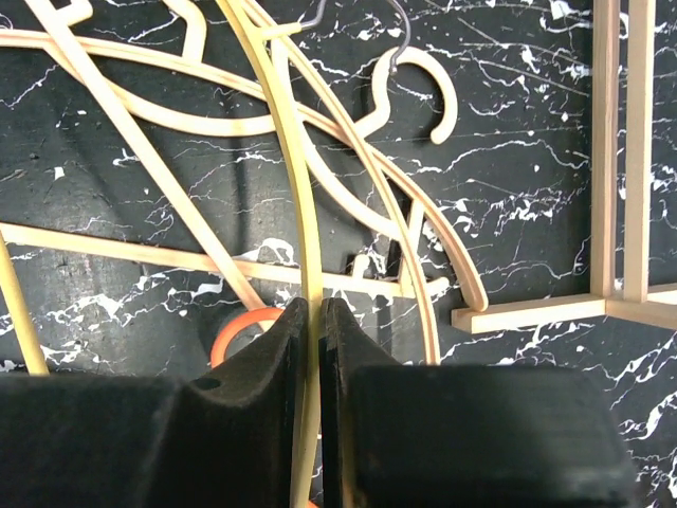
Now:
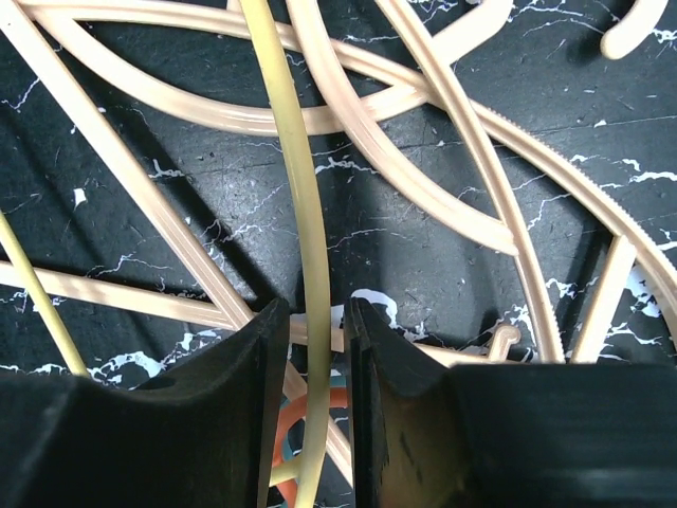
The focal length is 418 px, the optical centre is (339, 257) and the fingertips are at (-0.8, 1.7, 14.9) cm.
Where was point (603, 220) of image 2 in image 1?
[407, 191]
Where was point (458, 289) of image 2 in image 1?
[330, 237]
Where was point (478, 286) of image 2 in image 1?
[342, 234]
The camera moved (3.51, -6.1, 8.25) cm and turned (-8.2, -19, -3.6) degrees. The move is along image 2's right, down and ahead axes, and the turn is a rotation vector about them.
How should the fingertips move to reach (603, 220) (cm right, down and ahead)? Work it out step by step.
In image 1: (407, 191)
Lens distortion: small
With the camera's turn undone = (407, 191) rotated by (8.2, 19, 3.6) degrees = (576, 125)
Shift in y = 125 - 220 = -95 px
Pixels from centre = 125 - 257 = -132 px
Depth = (focal length · move down - pixels from centre · move ahead) / shift = (418 · (-6.1) - (-132) · 8.25) / (-95) = (-2549.8 - (-1089)) / (-95) = -1460.8 / (-95) = 15.4 cm
Right of the camera ≈ 9.9 cm
Down from the camera ≈ -1.4 cm
From the fingertips = (right, down, depth) - fingertips = (9.9, -1.4, 15.4) - (-0.8, 1.7, 14.9) = (10.7, -3.1, 0.5) cm
Between the fingers? no
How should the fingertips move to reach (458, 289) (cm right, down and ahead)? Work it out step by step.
In image 1: (330, 237)
Lens distortion: small
With the camera's turn undone = (330, 237) rotated by (8.2, 19, 3.6) degrees = (478, 177)
Shift in y = 177 - 289 = -112 px
Pixels from centre = 177 - 257 = -80 px
Depth = (focal length · move down - pixels from centre · move ahead) / shift = (418 · (-6.1) - (-80) · 8.25) / (-112) = (-2549.8 - (-660)) / (-112) = -1889.8 / (-112) = 16.9 cm
Right of the camera = (x - centre x) · depth / focal length = (458 - 339) · 16.9 / 418 = 4.8 cm
Down from the camera = (y - centre y) · depth / focal length = (289 - 257) · 16.9 / 418 = 1.3 cm
From the fingertips = (right, down, depth) - fingertips = (4.8, 1.3, 16.9) - (-0.8, 1.7, 14.9) = (5.6, -0.4, 2.0) cm
Between the fingers? no
